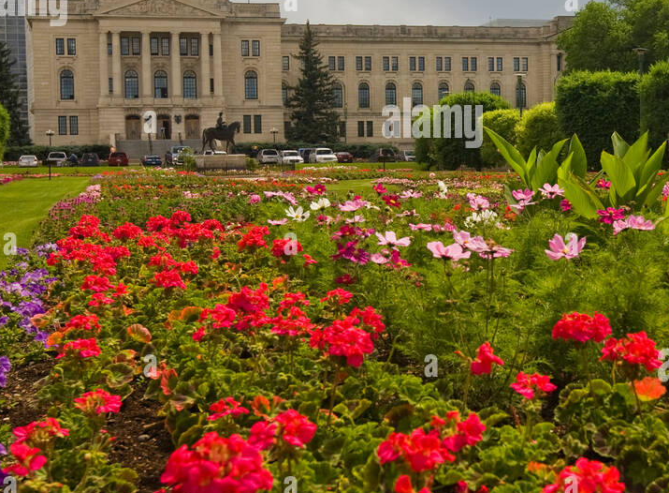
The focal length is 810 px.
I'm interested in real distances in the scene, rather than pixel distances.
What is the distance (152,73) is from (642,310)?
73.2 metres

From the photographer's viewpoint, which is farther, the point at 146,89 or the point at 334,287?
the point at 146,89

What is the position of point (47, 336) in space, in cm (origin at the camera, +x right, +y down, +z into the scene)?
(-166, 51, 506)

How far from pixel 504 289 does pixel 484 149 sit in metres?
28.2

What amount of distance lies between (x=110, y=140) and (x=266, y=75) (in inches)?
576

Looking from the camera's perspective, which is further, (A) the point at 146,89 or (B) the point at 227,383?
(A) the point at 146,89

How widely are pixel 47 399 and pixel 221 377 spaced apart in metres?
1.00

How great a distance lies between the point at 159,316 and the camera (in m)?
5.31

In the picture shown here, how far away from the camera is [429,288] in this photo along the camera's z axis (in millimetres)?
4604

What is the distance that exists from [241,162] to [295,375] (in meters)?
32.1

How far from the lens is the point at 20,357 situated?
4.97 metres

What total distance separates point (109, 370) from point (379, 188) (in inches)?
297

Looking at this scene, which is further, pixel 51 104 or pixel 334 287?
pixel 51 104

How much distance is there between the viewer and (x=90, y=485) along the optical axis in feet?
9.94

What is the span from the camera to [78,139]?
243 feet

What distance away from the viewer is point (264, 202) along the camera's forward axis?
1155cm

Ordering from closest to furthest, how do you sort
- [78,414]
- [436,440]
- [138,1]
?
[436,440] < [78,414] < [138,1]

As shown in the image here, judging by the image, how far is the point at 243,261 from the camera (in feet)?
22.5

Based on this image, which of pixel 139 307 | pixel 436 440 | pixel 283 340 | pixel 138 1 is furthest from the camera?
pixel 138 1

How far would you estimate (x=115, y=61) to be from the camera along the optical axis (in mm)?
71871

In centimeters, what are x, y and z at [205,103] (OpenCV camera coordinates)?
(-1135, -1270, 7294)

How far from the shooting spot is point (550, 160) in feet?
24.6

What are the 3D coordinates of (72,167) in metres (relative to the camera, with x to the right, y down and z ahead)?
(-16.46, -5.12, 53.59)
